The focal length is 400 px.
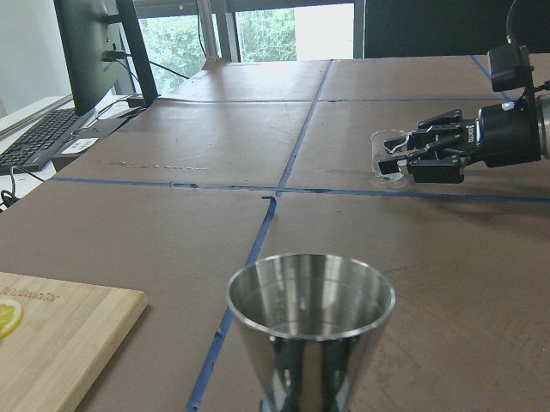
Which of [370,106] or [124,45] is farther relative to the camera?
[124,45]

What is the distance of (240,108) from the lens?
0.91 metres

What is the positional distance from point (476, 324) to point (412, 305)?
0.183 ft

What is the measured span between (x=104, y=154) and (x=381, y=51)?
1.27 meters

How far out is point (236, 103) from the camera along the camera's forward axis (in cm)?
93.7

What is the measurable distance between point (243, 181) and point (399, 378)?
0.38 meters

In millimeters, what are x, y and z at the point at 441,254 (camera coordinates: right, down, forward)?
(180, 50, 435)

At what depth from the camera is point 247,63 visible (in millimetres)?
1269

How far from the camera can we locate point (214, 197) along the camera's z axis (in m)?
0.58

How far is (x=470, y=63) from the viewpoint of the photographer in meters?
1.07

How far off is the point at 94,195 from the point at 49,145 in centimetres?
52.7

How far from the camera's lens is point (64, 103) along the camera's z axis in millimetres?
1387

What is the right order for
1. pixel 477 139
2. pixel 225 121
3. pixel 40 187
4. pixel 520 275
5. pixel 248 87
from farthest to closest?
1. pixel 248 87
2. pixel 225 121
3. pixel 40 187
4. pixel 477 139
5. pixel 520 275

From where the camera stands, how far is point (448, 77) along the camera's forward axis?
972 mm

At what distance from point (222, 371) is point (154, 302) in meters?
0.12

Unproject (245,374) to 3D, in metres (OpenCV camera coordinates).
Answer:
(-0.025, 0.137, 0.329)

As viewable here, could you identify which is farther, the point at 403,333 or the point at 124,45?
the point at 124,45

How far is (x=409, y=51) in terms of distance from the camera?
5.221ft

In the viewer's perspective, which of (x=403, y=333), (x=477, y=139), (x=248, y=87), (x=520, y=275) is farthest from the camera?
(x=248, y=87)

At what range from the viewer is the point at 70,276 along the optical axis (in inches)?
17.78

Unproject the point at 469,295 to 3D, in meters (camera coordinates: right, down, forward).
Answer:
(0.186, 0.084, 0.382)

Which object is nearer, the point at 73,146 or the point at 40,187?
the point at 40,187

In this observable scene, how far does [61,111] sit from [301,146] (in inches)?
37.11
